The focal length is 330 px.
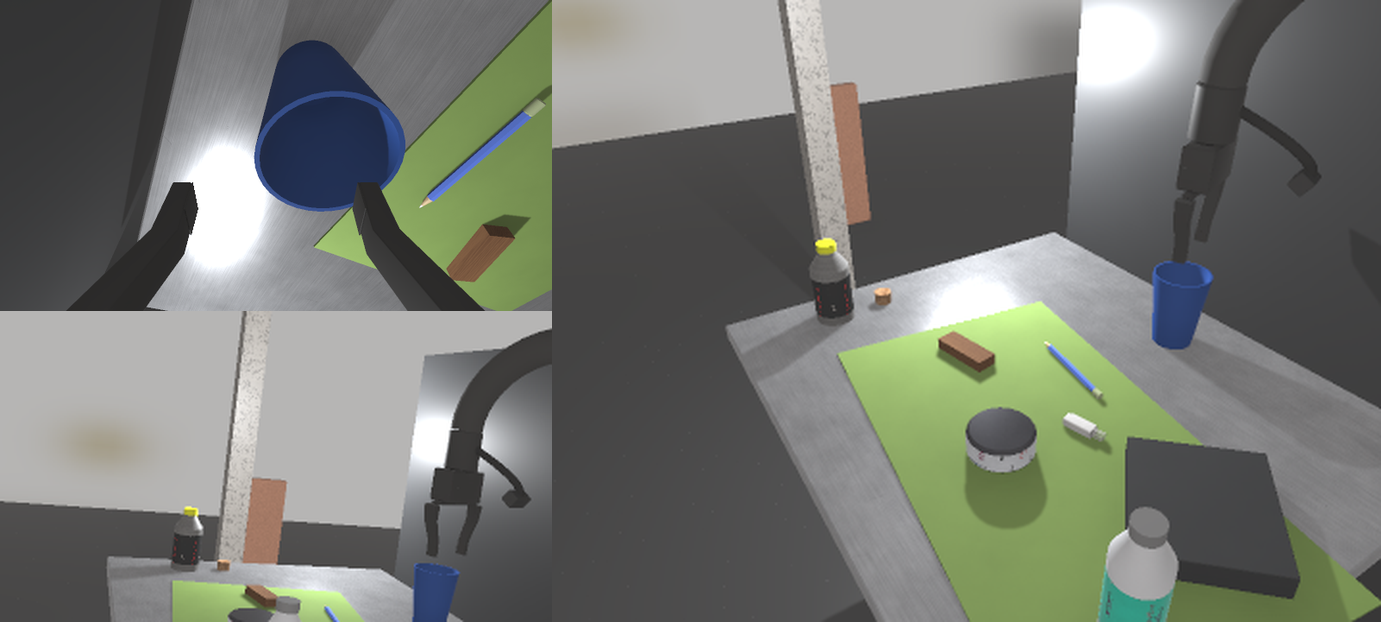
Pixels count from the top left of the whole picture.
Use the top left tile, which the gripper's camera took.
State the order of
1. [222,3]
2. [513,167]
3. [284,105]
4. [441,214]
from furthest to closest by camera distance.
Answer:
[441,214], [513,167], [222,3], [284,105]

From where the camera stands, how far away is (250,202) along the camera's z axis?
1.194 ft

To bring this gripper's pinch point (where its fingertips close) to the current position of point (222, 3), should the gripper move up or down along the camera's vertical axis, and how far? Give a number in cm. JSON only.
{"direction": "up", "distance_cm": 13.2}

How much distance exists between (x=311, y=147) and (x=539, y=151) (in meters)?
0.244

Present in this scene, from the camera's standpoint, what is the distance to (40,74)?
0.153 metres

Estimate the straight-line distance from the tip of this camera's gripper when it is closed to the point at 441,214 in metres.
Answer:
0.286

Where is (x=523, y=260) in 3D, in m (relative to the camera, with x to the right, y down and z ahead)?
(0.324, 0.137, 0.430)

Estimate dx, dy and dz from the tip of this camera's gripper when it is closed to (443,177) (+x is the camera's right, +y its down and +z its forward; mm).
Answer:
(175, 2, 175)

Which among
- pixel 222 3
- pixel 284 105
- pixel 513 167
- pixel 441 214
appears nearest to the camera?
pixel 284 105

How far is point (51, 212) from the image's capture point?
0.218 meters

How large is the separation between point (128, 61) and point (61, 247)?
164 millimetres

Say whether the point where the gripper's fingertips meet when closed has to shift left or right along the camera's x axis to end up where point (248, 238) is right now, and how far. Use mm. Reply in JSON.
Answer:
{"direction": "left", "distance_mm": 34}

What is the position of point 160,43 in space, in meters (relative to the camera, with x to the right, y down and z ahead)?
(-0.141, -0.138, 0.401)

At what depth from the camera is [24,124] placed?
0.152 metres

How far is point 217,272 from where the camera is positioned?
443 millimetres

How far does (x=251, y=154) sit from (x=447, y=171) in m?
0.201

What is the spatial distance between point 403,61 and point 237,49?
13.6 centimetres

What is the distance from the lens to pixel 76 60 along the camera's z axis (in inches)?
7.30

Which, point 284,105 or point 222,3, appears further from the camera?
point 222,3

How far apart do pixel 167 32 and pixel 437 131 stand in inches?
13.44

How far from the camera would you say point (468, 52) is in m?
0.265

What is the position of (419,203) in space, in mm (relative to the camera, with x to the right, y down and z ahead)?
(159, 53, 364)

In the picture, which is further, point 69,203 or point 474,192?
point 474,192

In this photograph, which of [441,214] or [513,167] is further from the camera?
[441,214]

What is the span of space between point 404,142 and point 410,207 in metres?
0.217

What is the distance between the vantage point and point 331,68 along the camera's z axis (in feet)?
0.626

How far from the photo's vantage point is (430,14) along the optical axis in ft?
0.809
